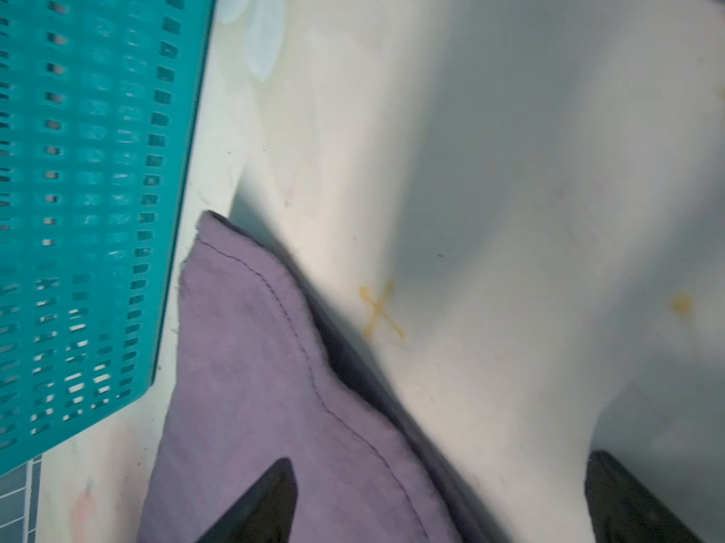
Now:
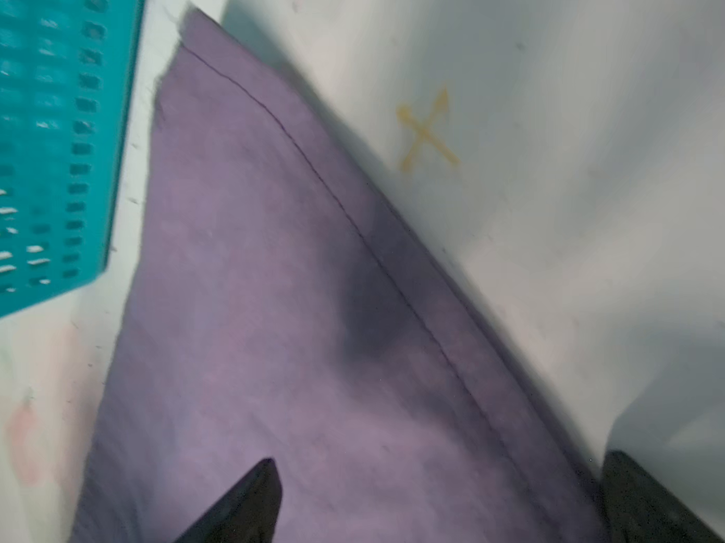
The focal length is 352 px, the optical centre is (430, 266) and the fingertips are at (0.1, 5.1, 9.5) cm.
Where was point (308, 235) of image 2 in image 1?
[294, 381]
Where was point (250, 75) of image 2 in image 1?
[249, 255]
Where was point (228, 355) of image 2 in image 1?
[241, 472]
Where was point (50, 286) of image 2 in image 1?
[109, 404]
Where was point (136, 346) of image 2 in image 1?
[173, 456]
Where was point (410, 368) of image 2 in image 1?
[376, 489]
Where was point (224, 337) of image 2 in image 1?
[234, 459]
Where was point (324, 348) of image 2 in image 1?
[308, 472]
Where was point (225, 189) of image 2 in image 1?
[235, 337]
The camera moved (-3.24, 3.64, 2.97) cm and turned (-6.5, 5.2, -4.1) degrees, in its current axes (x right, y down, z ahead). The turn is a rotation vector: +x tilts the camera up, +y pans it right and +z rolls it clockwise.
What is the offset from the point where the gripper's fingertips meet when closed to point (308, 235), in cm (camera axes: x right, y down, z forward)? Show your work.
In image 1: (294, 381)
Lens distortion: small, but non-square pixels can throw off triangulation
Estimated depth ≈ 12.9 cm
Right of the camera = (x − centre x) × depth / focal length = (308 − 430) × 12.9 / 352 = -4.5 cm
Down from the camera = (y − centre y) × depth / focal length = (235 − 266) × 12.9 / 352 = -1.1 cm
Offset = (right, down, depth) − fingertips = (-4.5, -1.1, 12.9) − (0.1, 5.1, 9.5) = (-4.6, -6.2, 3.4) cm
Between the fingers? no
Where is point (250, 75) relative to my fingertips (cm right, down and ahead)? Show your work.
In image 1: (249, 255)
Lens distortion: small, but non-square pixels can throw off triangulation
Estimated depth ≈ 13.4 cm
Right of the camera ≈ -6.9 cm
Down from the camera ≈ -6.8 cm
Offset = (right, down, depth) − fingertips = (-6.9, -6.8, 13.4) − (0.1, 5.1, 9.5) = (-7.0, -11.9, 3.9) cm
Between the fingers? no
